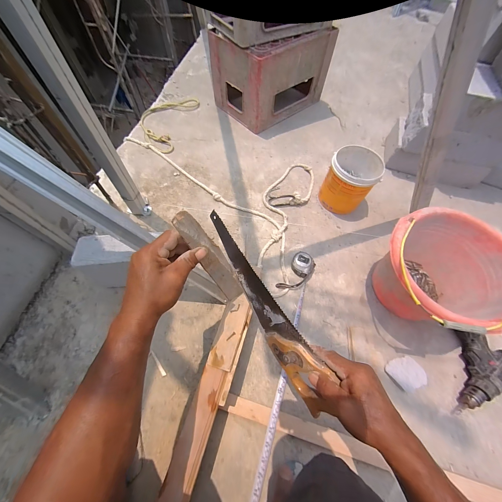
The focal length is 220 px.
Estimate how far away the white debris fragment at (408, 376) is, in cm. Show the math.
Endpoints: (393, 359), (421, 387)
Physical size: about 9.8 cm
Apparent size = sqrt((421 - 393)^2 + (387 - 359)^2) = 40 px
Depth = focal length * physical size / apparent size = 220 * 9.8 / 40 = 53.9 cm
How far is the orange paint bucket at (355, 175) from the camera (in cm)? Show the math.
Endpoints: (364, 146), (337, 214)
Physical size: about 24.4 cm
Apparent size = sqrt((364 - 337)^2 + (214 - 146)^2) = 73 px
Depth = focal length * physical size / apparent size = 220 * 24.4 / 73 = 73.5 cm
